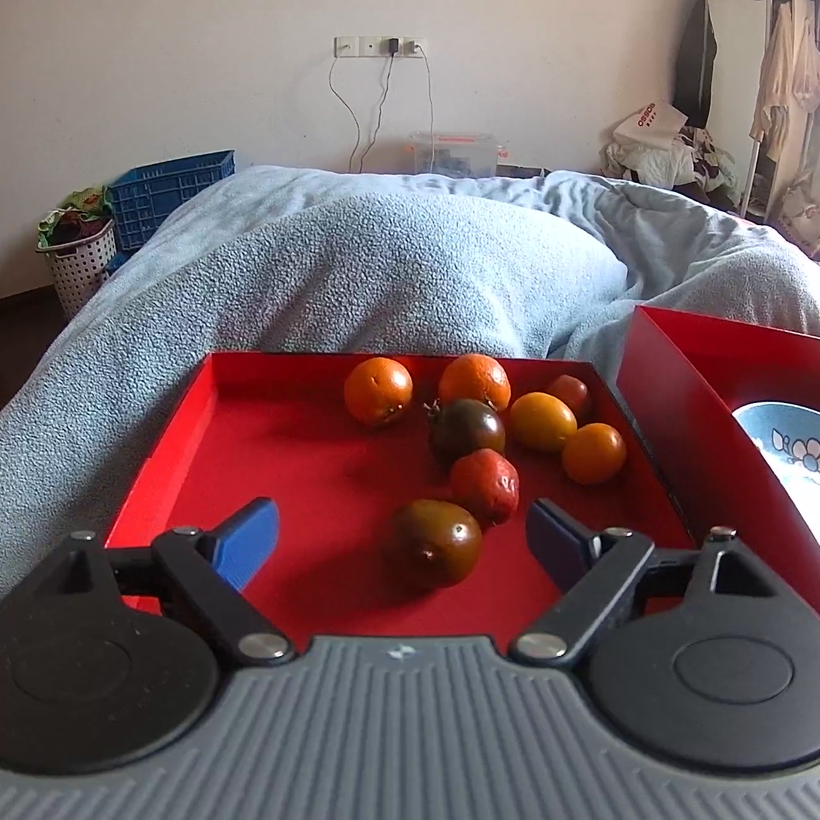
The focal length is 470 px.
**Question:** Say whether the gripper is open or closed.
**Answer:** The gripper is open.

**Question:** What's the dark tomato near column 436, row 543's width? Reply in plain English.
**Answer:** The span of the dark tomato near column 436, row 543 from edge to edge is 3.5 cm.

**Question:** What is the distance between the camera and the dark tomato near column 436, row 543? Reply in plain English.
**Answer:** Relative to the camera, the dark tomato near column 436, row 543 sits at a depth of 16.8 cm.

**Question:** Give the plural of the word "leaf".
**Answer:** The plural of "leaf" is "leaves".

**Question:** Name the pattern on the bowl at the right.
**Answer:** A flower with leaves.

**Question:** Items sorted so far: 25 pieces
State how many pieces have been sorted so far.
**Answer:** 25 pieces.

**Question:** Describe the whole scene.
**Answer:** A gripper is held over a red tray of small round fruits and tomatoes in orange, red, yellow and dark brown, resting on a soft covered bed. Another red box with a bowl in it sits to the right. Behind the bed are a pale wall with power sockets, baskets on the left and bags on the right.

